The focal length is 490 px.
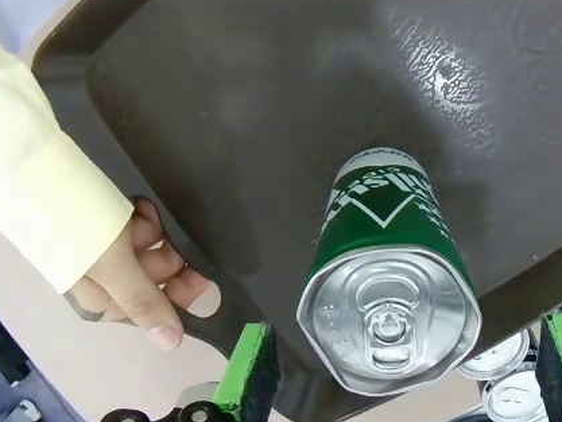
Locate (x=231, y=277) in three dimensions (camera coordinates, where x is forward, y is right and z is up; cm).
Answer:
(31.1, -3.2, -4.2)

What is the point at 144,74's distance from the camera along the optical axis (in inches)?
9.41

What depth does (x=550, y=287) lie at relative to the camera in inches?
9.17

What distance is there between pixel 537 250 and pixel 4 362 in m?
2.164

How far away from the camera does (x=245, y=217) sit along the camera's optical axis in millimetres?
289

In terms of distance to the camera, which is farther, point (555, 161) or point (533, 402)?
point (533, 402)

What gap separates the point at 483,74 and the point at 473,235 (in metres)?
0.083

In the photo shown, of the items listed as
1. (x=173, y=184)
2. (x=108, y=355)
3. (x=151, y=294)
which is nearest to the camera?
(x=151, y=294)

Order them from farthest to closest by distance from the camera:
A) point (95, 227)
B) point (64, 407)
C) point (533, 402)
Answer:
point (64, 407) > point (533, 402) > point (95, 227)

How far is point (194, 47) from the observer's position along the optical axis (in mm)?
229

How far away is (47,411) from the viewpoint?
6.351 ft

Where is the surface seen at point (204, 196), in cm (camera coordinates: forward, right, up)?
(28.7, -4.6, 0.8)

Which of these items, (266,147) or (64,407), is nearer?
(266,147)

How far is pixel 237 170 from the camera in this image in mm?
253

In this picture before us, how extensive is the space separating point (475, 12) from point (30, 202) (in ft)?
0.756

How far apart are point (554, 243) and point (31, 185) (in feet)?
0.888

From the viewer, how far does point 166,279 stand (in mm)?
269

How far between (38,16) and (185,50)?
1.354 m

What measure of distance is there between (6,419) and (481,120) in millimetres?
2274

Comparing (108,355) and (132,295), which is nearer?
(132,295)

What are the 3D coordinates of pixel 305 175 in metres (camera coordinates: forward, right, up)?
(0.246, 0.012, 0.018)

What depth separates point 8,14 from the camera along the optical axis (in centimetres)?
129.6

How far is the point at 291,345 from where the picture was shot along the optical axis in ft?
1.071
